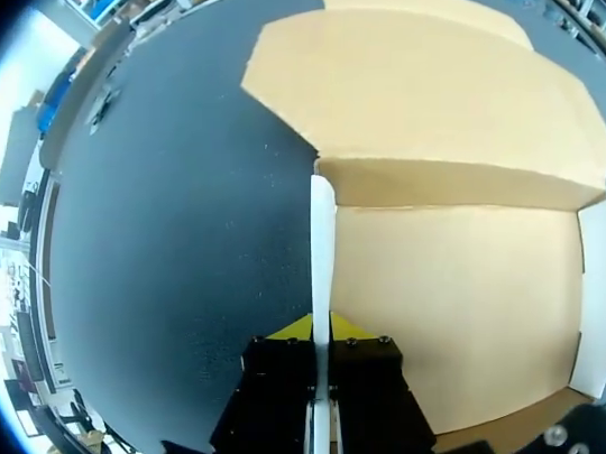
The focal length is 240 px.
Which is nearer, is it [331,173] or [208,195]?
[331,173]

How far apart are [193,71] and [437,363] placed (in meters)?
0.34

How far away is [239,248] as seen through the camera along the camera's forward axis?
140mm

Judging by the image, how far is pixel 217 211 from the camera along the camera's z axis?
0.490ft

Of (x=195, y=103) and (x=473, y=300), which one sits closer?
(x=473, y=300)

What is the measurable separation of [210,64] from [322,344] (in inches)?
10.73

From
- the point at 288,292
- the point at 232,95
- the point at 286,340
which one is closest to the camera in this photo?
the point at 286,340

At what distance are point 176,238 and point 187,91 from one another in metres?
0.15

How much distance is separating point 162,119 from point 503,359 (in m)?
0.34

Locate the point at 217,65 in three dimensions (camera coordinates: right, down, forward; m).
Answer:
(-0.093, -0.168, 0.192)

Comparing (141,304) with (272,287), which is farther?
(141,304)

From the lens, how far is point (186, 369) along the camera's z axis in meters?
0.13

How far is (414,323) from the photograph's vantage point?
10.6 cm

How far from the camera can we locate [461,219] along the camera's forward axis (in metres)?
0.11

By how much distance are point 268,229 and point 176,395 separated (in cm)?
15.5

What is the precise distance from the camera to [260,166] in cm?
14.8

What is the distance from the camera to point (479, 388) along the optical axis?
85 millimetres

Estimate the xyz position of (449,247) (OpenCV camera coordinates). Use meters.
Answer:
(0.078, 0.011, 0.109)

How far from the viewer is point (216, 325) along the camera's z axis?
13.4 cm

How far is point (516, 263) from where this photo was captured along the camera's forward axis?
0.310 ft

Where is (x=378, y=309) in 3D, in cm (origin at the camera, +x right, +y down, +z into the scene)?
(3.9, 4.3, 11.2)

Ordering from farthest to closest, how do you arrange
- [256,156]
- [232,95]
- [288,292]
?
[232,95]
[256,156]
[288,292]

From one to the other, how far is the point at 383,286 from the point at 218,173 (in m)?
0.13
